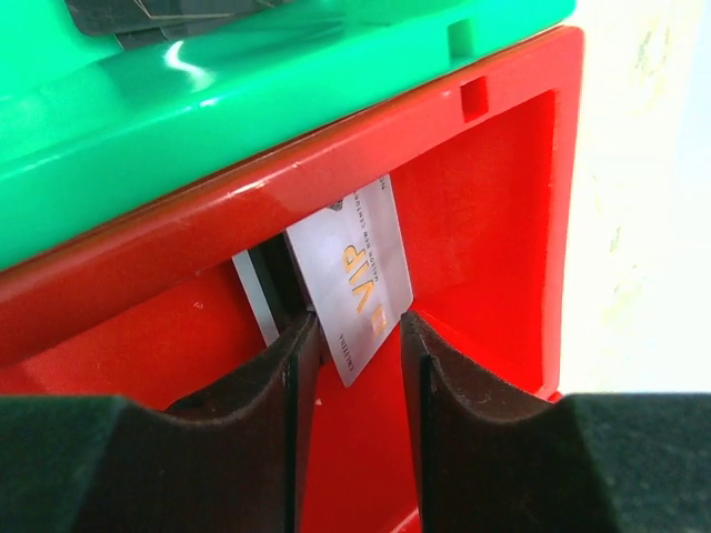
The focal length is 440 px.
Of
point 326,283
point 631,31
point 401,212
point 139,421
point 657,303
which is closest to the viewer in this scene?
point 139,421

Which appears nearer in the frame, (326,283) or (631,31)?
(326,283)

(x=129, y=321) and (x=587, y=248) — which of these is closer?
(x=129, y=321)

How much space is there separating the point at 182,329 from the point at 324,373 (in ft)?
0.19

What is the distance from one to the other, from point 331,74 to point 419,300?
5.41 inches

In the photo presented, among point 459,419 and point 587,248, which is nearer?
point 459,419

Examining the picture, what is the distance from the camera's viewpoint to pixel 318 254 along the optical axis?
0.14 meters

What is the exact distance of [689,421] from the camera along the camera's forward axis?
0.03 m

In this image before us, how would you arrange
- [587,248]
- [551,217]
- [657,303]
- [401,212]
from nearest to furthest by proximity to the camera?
1. [551,217]
2. [401,212]
3. [587,248]
4. [657,303]

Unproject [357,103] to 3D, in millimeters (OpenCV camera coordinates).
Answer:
(-1, -26, 68)

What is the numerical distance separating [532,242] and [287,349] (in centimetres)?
7.3

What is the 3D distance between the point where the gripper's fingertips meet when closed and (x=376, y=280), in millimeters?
21

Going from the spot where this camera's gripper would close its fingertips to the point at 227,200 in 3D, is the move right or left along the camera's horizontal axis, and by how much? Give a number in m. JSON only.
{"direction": "left", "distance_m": 0.017}

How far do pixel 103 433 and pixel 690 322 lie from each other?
1.621 feet

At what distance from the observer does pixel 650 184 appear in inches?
12.84

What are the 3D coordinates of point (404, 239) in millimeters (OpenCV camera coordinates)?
(17, -13, 176)

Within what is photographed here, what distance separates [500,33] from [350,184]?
4.2cm

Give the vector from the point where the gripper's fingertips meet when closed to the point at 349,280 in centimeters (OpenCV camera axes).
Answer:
(-0.4, -1.3, 0.3)

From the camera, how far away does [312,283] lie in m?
0.14

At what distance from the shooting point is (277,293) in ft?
0.48

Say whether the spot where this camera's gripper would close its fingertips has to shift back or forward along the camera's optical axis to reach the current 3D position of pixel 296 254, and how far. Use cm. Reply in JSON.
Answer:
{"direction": "back", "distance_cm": 1.9}

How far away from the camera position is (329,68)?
0.06 meters

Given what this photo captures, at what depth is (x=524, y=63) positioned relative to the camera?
84 mm

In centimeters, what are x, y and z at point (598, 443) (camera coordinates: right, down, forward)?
(1.7, 1.3, 3.2)

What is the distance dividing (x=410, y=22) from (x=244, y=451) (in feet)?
0.23

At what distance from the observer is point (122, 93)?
0.07 m

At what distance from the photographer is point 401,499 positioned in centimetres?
13.1
